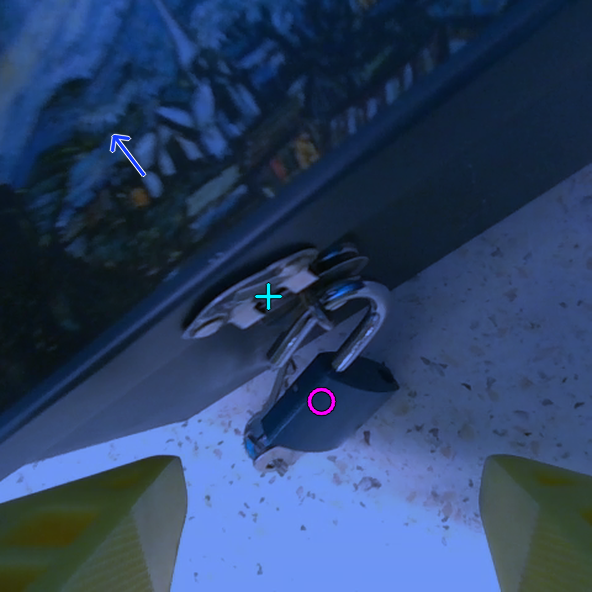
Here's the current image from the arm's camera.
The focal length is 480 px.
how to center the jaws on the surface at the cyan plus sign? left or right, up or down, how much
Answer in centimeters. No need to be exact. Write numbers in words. One centimetre to the left / four centimetres up
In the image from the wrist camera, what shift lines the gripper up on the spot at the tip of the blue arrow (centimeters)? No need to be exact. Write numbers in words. Three centimetres to the left / six centimetres up
